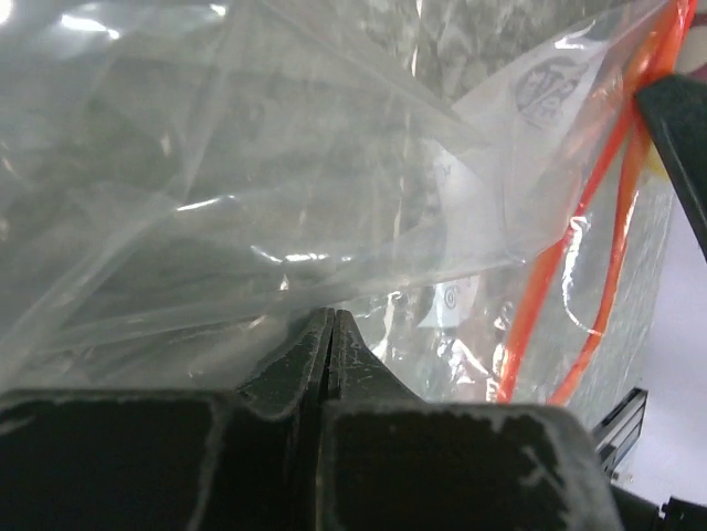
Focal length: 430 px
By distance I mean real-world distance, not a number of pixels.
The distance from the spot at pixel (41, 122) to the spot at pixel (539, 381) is 0.332 metres.
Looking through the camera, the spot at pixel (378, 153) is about 0.158 metres away.
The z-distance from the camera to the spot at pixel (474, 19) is 0.187 metres.
